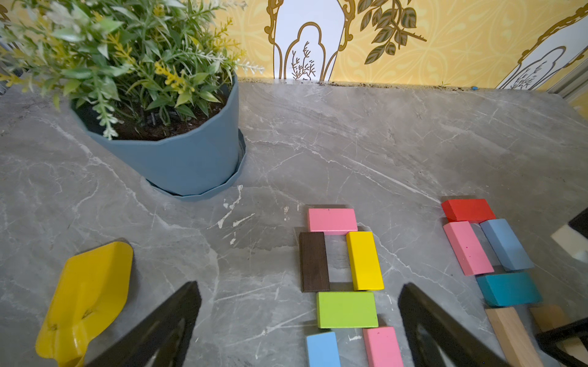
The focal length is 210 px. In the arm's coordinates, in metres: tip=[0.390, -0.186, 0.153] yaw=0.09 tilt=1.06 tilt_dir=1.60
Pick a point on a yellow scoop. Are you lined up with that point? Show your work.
Yellow scoop: pixel (85, 299)
Going straight down, the gripper lands at: (279, 309)
Offset right in the picture ≈ -0.174 m
Offset up in the picture ≈ 0.005 m
Picture right, in the arm's axes = (cos(yaw), sin(yaw)) = (cos(0.09), sin(0.09)) = (0.996, 0.090)
Picture up, in the arm's axes = (-sin(yaw), cos(yaw)) = (-0.090, 0.996)
Move = offset right × picture right + offset up × picture up = -0.174 × (0.996, 0.090) + 0.005 × (-0.090, 0.996) = (-0.174, -0.011) m
New position = tip + move = (0.390, -0.186) + (-0.174, -0.011) = (0.216, -0.197) m
Distance to move = √((-0.174)² + (-0.011)²) = 0.174 m
Lined up (within 0.02 m)? 0.174 ≥ 0.02, so no
